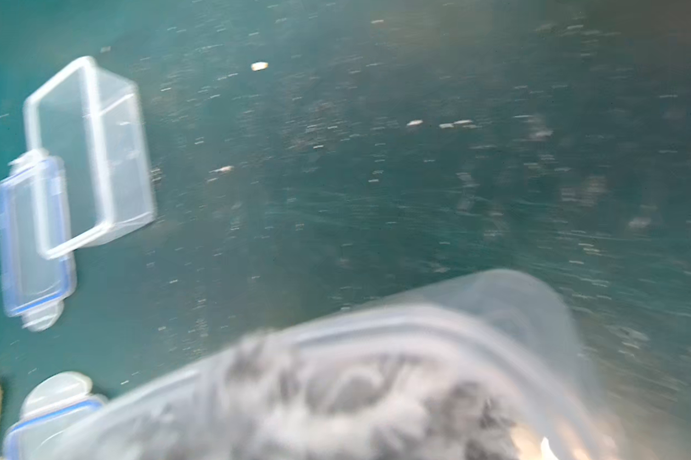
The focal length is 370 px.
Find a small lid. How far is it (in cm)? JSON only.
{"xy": [37, 277], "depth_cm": 37.2}
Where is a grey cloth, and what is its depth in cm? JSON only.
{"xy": [355, 455], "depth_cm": 6.5}
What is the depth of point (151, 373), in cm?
29.6
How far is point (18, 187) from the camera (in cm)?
40.2
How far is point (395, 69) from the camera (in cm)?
22.5
